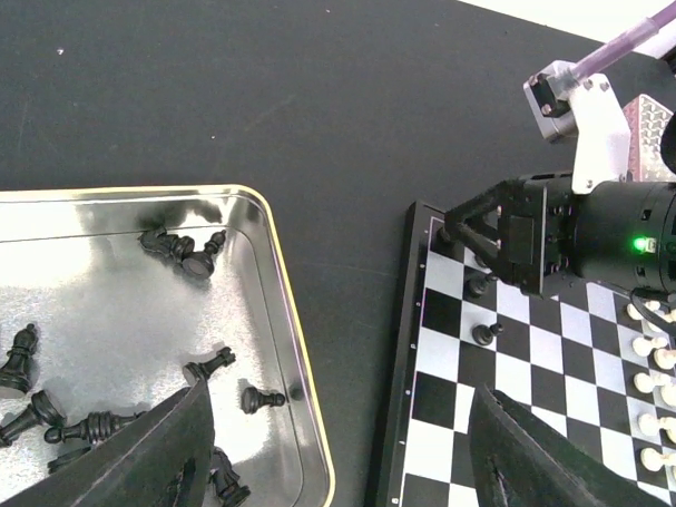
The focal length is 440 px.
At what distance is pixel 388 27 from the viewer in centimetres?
46.9

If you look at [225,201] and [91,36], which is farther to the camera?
[91,36]

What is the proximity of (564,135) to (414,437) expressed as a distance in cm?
19.9

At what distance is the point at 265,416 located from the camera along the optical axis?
0.256m

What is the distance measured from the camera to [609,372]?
1.147 feet

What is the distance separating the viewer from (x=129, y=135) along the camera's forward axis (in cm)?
30.7

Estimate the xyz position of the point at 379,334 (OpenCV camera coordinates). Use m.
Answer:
(0.029, 0.058, 0.310)

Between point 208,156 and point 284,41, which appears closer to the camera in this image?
point 208,156

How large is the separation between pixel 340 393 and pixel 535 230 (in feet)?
0.507

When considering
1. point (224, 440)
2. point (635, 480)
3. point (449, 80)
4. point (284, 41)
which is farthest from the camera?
point (449, 80)

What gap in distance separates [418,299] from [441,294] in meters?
0.021

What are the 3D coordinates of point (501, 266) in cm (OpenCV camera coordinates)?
(10.0, 0.8, 26.5)

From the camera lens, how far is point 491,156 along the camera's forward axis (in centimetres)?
43.8

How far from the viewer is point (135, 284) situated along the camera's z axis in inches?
10.33

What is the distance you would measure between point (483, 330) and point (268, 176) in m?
0.195

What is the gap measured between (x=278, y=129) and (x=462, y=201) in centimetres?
17.4

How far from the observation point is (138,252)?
0.271 metres

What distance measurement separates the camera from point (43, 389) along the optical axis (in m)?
0.224

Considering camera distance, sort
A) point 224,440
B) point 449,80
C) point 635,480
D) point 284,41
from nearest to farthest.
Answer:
point 224,440 → point 635,480 → point 284,41 → point 449,80

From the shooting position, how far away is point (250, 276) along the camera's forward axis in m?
0.290

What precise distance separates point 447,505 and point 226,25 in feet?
1.342

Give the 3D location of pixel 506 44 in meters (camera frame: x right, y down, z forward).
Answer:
(0.209, -0.260, 0.543)

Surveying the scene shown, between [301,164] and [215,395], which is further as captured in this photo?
[301,164]
